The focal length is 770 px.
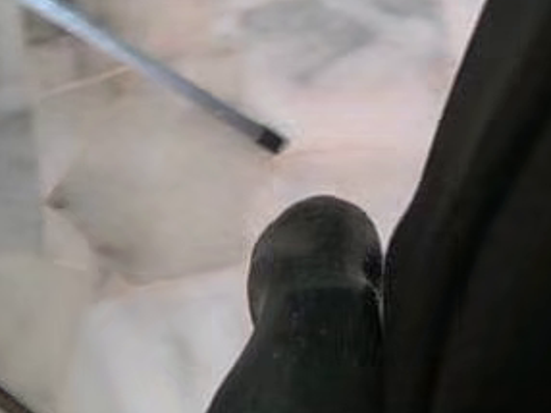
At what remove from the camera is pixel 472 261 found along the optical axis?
0.244 feet

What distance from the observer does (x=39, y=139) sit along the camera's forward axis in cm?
108.9

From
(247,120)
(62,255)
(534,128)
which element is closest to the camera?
(534,128)

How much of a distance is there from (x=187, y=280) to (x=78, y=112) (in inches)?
11.87

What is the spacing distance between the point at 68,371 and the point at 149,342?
0.411 ft

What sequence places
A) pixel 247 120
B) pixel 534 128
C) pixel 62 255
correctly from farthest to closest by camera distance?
pixel 62 255 → pixel 247 120 → pixel 534 128

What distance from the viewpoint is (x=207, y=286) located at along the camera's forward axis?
3.005 feet

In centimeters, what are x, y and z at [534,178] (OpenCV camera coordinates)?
(2.4, -0.3, 7.0)

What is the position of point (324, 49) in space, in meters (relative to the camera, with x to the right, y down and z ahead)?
(0.062, -0.186, 0.914)

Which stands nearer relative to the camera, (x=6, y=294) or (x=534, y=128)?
(x=534, y=128)

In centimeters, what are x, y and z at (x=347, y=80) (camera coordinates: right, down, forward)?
(8.7, -14.6, 89.3)

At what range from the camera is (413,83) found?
855 mm

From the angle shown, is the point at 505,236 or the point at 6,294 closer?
the point at 505,236

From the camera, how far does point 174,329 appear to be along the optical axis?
924 millimetres

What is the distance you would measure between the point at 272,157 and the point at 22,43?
1.533ft

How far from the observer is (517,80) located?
7.1 cm

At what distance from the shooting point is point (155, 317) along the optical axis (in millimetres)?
940

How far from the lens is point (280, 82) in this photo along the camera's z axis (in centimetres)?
93.3

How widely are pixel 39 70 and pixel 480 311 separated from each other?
112.2 cm

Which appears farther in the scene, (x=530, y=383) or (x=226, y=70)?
(x=226, y=70)

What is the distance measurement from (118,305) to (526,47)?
3.059ft

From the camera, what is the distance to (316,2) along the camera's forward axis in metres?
0.933

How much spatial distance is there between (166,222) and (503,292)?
902 millimetres
